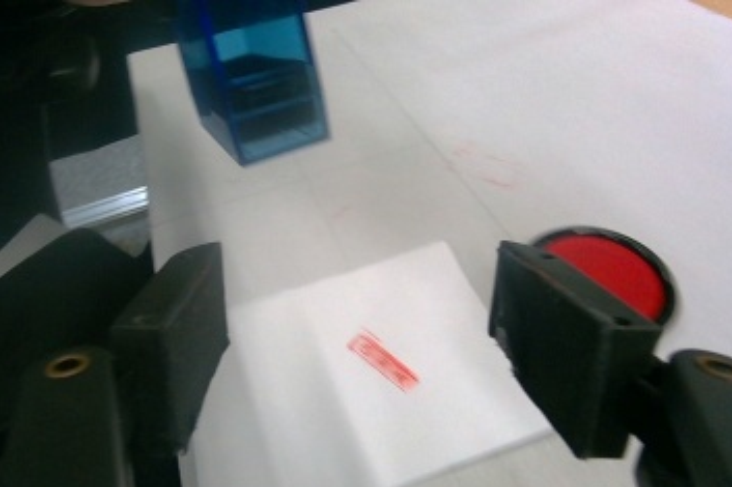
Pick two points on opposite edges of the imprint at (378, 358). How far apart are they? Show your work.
True size ≈ 3.6 cm
Edge pixels: (354, 336), (411, 387)
Size in the image = √((411 − 354)² + (387 − 336)²) = 76 px
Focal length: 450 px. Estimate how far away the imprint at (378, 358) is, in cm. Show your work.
Depth = focal length × true size ÷ size in the image = 450 × 3.6 ÷ 76 = 21.3 cm
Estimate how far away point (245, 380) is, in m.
0.217
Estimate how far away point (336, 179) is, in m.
0.302
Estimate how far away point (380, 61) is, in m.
0.394
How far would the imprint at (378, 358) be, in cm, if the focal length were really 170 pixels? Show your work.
Depth = focal length × true size ÷ size in the image = 170 × 3.6 ÷ 76 = 8.1 cm
